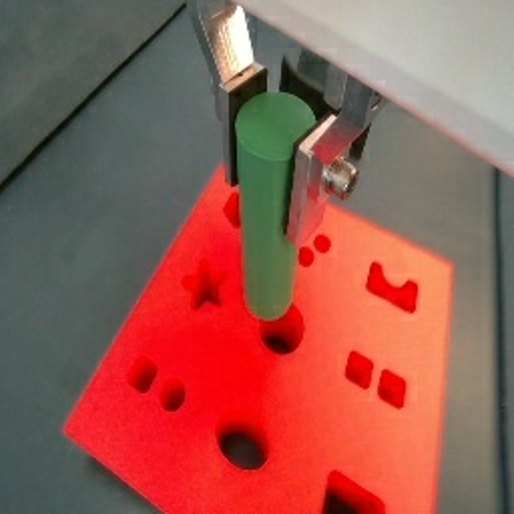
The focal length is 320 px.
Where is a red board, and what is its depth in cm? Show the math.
Position in the image: (342, 396)
Edges: (138, 302), (438, 452)
Size in the image = √((438 − 138)² + (452 − 302)²) = 335 px
Real size ≈ 22.8 cm
Distance = focal length × real size ÷ size in the image = 320 × 22.8 ÷ 335 = 21.8 cm
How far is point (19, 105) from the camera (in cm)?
37.1
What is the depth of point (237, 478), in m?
0.195
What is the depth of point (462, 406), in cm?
26.8
